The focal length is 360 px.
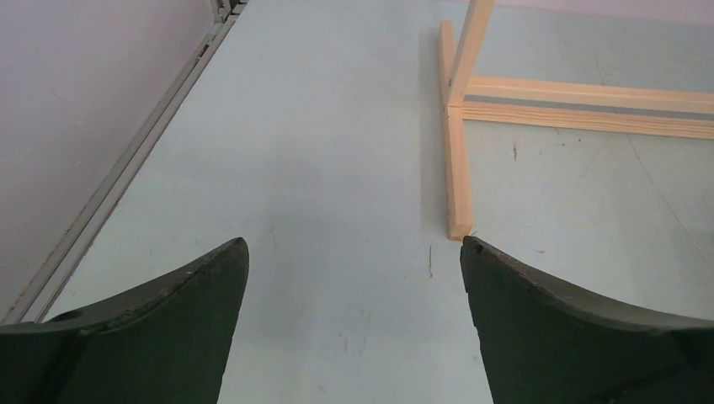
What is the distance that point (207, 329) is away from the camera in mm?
109

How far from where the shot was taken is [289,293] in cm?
24.3

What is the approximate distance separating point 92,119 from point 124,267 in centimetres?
16.2

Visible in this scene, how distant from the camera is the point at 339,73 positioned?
0.382 m

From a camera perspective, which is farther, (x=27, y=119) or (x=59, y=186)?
(x=59, y=186)

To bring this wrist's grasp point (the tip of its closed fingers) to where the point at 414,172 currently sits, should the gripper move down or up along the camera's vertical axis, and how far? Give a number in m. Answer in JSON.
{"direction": "up", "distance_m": 0.044}

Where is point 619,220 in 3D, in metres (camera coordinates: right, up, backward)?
(0.206, -0.014, -0.283)

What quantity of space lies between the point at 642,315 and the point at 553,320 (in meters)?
0.016

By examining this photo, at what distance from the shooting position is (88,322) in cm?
6.7

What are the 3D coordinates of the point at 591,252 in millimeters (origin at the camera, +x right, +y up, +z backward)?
(173, -37, -266)

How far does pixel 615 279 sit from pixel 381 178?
0.610 feet

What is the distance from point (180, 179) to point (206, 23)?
29.9cm

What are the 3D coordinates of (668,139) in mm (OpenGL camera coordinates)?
(292, 61, -338)

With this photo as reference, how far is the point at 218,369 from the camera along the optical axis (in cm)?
11.7

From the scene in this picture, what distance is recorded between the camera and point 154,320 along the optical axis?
0.081 m

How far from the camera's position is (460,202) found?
263mm

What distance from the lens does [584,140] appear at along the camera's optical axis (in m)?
0.335

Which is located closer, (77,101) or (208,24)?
(77,101)

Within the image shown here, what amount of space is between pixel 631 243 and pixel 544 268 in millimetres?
77

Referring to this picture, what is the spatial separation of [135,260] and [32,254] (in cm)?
10.0

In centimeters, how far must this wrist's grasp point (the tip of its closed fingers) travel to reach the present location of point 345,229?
12.3

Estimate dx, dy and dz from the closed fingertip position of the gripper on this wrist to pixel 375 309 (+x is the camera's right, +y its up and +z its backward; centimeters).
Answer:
(1.2, -5.2, -8.8)

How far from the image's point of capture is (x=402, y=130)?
33.5 cm

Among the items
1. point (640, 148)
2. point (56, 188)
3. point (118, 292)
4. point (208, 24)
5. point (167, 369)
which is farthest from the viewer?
point (208, 24)

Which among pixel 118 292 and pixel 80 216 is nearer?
pixel 118 292

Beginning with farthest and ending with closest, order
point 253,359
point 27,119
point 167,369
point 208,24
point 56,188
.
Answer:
point 208,24, point 56,188, point 27,119, point 253,359, point 167,369

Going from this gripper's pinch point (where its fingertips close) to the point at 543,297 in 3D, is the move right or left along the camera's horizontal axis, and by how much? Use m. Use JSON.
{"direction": "right", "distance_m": 0.045}
